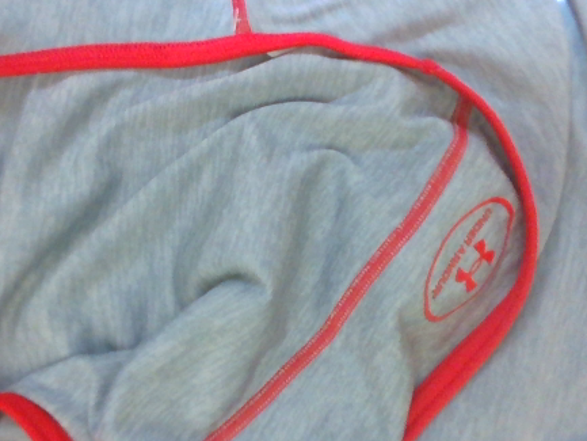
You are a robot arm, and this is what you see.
**Say the depth of the point at column 393, row 291. Measure in m. A rough figure will do. Format: JSON**
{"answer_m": 0.31}

**The oval logo at column 471, row 259 is how far from the camera, in m? A rough figure will do. Format: JSON**
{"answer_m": 0.32}

**Could you estimate how far the point at column 384, row 297 is from the camera, in m? A rough figure will do. Format: JSON**
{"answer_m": 0.31}

**How far is the point at column 484, row 246 from where the picture was taken, in m? A rough figure will do. Format: JSON**
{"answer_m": 0.33}

**Estimate how far from the lens the point at column 10, row 422 is. Measure in m. A rough figure will do. Format: JSON**
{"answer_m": 0.29}

**Is the camera more than 0.2 m away from the point at column 416, row 265? Format: JSON**
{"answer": true}

**Is the point at column 423, row 263 less than 0.8 m away from where the picture was taken? Format: JSON**
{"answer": true}

**Estimate the distance that separates the oval logo at column 471, row 259 and the point at column 393, row 291. Measure in m. A rough figure will do. Format: JSON**
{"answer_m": 0.04}

